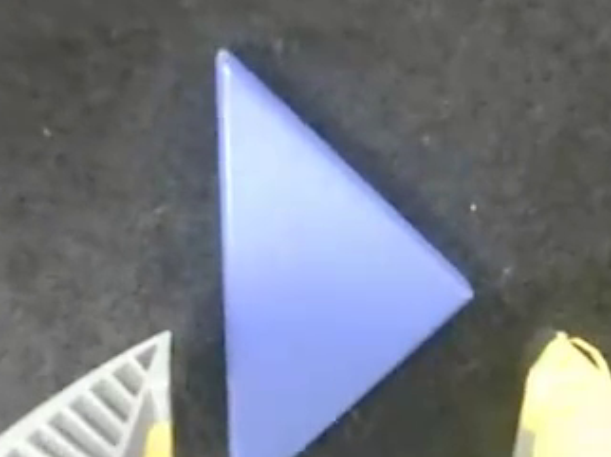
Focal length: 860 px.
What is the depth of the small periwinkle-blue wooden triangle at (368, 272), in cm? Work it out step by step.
Physical size ≈ 3.3 cm
Edge pixels: (223, 278), (457, 269)
Size in the image = √((457 − 223)² + (278 − 269)²) = 234 px
Distance = focal length × physical size ÷ size in the image = 860 × 3.3 ÷ 234 = 12.1 cm
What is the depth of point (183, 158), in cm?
12.1
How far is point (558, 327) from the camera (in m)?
0.128
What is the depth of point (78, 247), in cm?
12.5
